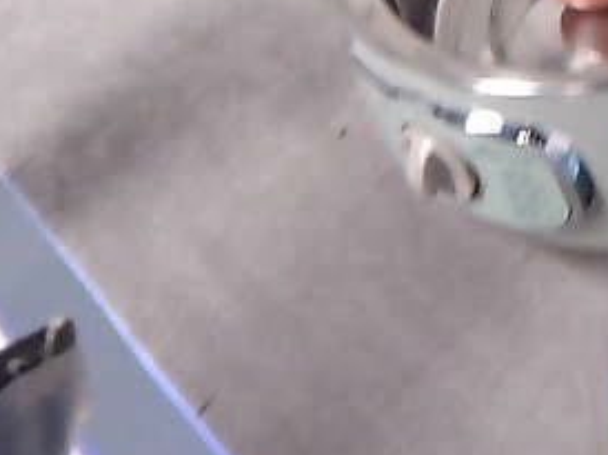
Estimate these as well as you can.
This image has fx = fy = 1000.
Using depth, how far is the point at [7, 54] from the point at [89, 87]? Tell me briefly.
The distance is about 0.09 metres.

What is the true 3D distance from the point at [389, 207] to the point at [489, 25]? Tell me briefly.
About 0.11 metres, straight-line.

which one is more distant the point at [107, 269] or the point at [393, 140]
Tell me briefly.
It's the point at [107, 269].

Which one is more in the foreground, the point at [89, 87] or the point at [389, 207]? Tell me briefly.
I'd say the point at [389, 207].

